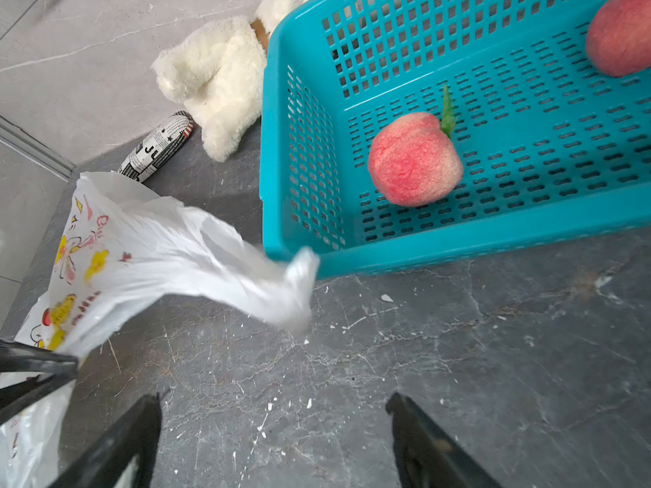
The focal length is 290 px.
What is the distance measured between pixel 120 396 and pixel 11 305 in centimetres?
41.6

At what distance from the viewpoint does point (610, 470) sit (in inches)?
7.06

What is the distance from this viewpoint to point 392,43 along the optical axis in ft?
1.00

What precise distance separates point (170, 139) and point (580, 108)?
1.562ft

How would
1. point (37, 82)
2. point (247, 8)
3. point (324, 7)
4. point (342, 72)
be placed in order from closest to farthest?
1. point (324, 7)
2. point (342, 72)
3. point (247, 8)
4. point (37, 82)

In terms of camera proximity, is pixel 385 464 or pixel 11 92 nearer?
pixel 385 464

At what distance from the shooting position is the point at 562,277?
220mm

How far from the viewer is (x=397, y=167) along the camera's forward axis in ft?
0.74

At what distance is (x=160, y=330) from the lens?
317 mm

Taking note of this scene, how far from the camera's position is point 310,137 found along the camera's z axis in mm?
269

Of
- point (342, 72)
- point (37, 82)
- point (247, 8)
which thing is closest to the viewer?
point (342, 72)

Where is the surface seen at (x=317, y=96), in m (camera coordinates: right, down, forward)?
(-0.011, -0.148, 0.312)

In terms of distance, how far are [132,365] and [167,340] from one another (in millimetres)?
56

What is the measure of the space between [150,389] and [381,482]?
0.24 m

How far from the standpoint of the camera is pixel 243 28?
0.32 metres

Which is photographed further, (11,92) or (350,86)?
(11,92)

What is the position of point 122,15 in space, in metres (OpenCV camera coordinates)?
(-0.302, -0.318, 0.383)

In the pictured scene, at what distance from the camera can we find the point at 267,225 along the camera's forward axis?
0.608ft

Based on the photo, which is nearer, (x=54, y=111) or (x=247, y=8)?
(x=247, y=8)

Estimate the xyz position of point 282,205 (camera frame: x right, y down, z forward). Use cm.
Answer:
(-3.1, -2.4, 19.0)

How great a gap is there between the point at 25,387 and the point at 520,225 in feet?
1.01

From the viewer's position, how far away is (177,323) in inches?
12.25

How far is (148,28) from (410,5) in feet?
1.25
